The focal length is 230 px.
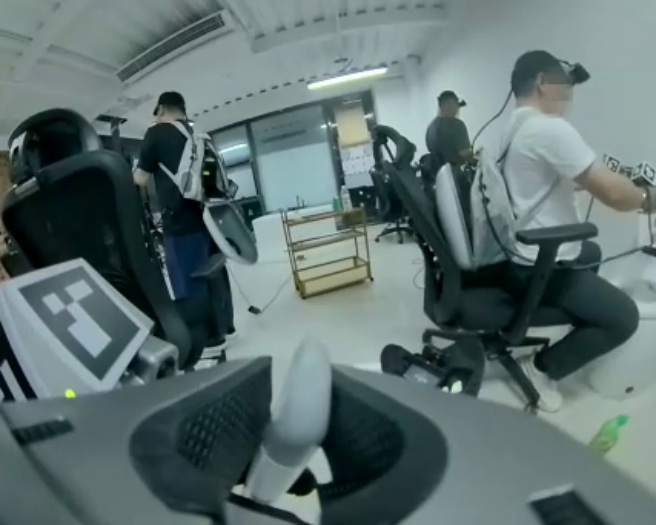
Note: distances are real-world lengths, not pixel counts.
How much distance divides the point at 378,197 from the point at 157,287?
10.002 ft

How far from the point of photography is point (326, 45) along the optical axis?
2.475 m

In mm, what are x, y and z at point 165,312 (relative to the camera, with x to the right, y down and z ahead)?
(-443, 148, 545)

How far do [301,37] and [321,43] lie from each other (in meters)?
0.522

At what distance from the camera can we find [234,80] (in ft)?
9.357

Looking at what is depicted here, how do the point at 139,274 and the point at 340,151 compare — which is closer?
the point at 139,274

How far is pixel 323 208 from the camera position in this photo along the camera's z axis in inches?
170.00

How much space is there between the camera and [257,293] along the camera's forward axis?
2193 millimetres

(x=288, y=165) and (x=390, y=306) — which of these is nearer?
(x=390, y=306)

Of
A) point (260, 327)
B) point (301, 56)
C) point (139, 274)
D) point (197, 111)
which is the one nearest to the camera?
point (139, 274)

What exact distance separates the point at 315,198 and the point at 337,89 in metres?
2.207

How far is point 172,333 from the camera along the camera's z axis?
0.554 metres

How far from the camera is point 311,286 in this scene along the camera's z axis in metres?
2.047

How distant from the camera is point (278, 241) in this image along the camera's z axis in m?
3.894

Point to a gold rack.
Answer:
(328, 249)

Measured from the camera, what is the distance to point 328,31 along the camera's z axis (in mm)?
2008

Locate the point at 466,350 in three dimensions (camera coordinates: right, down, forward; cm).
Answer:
(44.6, 28.5, 69.2)

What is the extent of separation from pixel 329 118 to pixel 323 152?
2.227 ft
